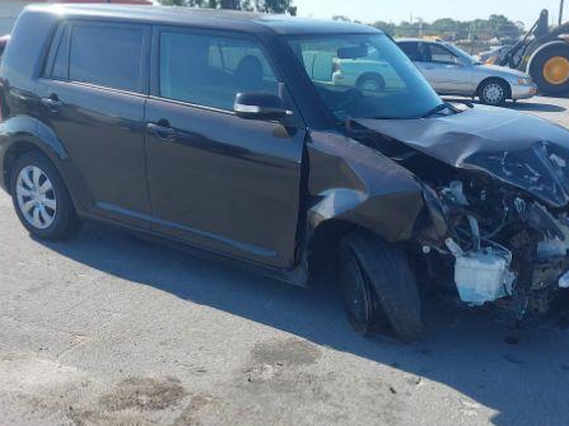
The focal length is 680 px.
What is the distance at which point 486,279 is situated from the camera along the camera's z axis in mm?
3691

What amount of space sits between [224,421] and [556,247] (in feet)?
6.72

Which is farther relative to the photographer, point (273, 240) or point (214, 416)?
point (273, 240)

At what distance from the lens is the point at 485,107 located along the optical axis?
5493 millimetres

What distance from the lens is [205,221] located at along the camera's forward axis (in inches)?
185

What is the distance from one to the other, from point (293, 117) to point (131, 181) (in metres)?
1.50

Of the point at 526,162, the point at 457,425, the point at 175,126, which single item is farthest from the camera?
the point at 175,126

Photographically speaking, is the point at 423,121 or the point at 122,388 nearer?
the point at 122,388

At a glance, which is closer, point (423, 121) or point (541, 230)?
point (541, 230)

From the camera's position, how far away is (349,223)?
13.6ft

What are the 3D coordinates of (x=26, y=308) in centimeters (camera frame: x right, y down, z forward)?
(-174, 64, 459)

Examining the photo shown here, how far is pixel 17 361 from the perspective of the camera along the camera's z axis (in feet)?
12.7

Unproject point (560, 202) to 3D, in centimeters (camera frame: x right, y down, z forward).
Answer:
(156, -6, 381)

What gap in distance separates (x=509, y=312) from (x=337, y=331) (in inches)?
41.7

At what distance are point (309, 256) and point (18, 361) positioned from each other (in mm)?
1812

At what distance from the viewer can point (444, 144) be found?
400 centimetres

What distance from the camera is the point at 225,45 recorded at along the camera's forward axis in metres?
4.61

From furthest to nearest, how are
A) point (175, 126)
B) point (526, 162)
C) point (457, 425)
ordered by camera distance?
point (175, 126)
point (526, 162)
point (457, 425)

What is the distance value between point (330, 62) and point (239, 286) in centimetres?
172

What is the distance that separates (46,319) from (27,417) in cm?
113

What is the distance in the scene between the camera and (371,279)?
4.01m

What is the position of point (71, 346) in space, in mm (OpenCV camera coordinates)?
(-1270, 799, 4070)

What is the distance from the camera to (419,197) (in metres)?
3.69
